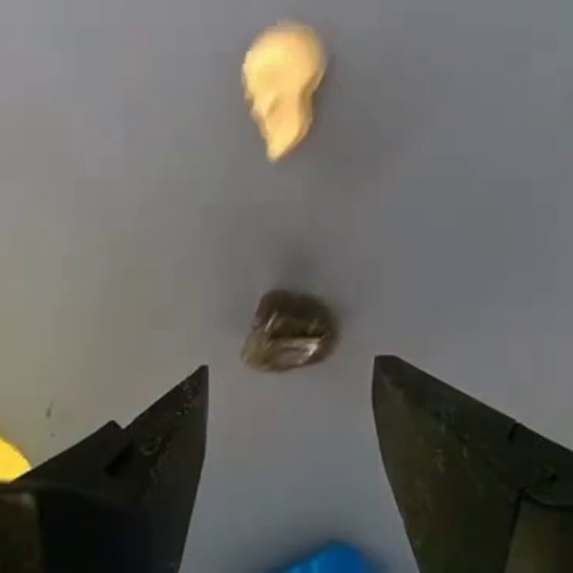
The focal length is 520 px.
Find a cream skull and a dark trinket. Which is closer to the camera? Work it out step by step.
Cream skull: pixel (284, 78), depth ~ 9.9 cm
Dark trinket: pixel (285, 331), depth ~ 12.3 cm
Compare the depths: 9.9 < 12.3
Answer: cream skull
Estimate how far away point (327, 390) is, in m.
0.137
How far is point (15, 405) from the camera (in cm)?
15.9
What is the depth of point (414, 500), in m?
0.084
